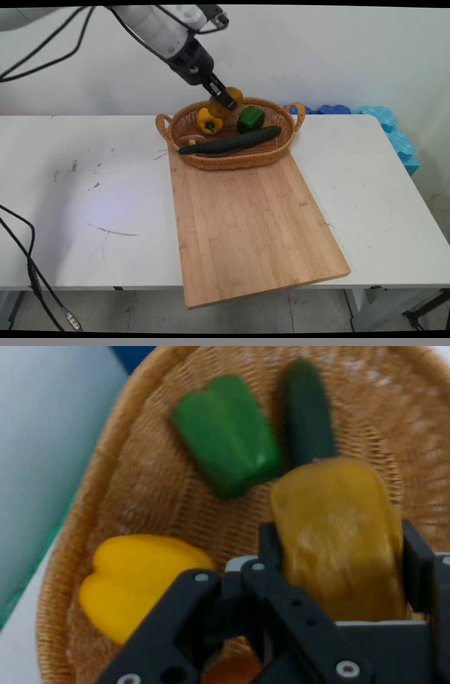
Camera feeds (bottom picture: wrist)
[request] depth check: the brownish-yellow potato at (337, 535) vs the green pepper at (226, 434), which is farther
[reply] Probably the green pepper.
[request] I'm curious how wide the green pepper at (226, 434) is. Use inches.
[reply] About 2.4in.
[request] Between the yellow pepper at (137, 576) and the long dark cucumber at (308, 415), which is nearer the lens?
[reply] It looks like the yellow pepper is nearer.
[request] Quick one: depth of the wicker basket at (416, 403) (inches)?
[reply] Roughly 14.3in from the viewpoint.
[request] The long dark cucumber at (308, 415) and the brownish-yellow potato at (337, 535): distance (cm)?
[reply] My estimate is 20.7cm.
